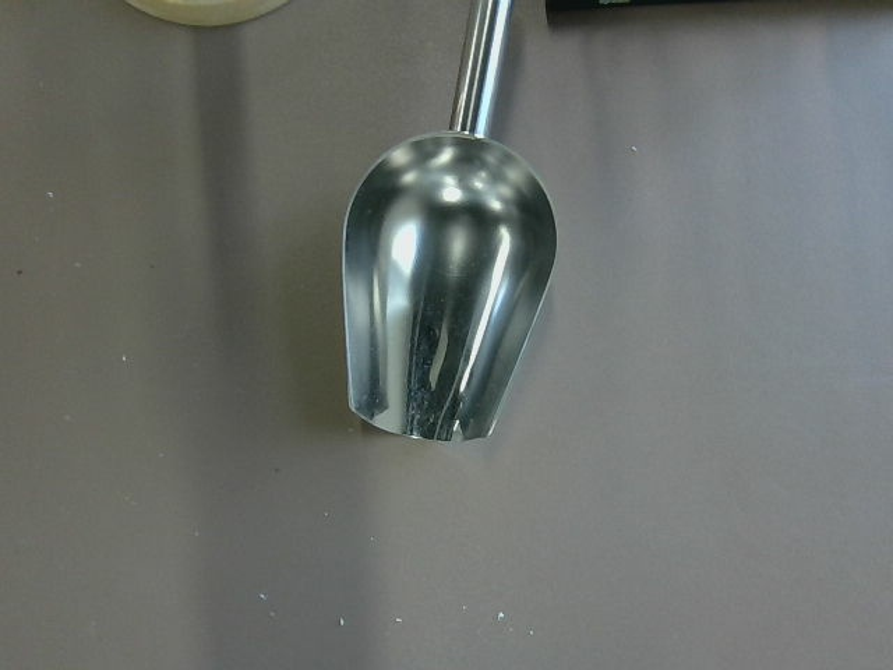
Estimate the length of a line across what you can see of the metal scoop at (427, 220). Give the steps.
Real size ≈ 9.3 cm
Opposite edges: (345, 220), (554, 220)
Apparent size = 554 - 345 = 209 px
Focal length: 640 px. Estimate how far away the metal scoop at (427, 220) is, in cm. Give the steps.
Distance = focal length · real size / apparent size = 640 · 9.3 / 209 = 28.5 cm
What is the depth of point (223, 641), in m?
0.33
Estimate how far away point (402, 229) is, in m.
0.30
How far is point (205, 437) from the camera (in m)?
0.33
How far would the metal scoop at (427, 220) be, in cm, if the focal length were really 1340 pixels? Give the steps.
Distance = focal length · real size / apparent size = 1340 · 9.3 / 209 = 59.6 cm
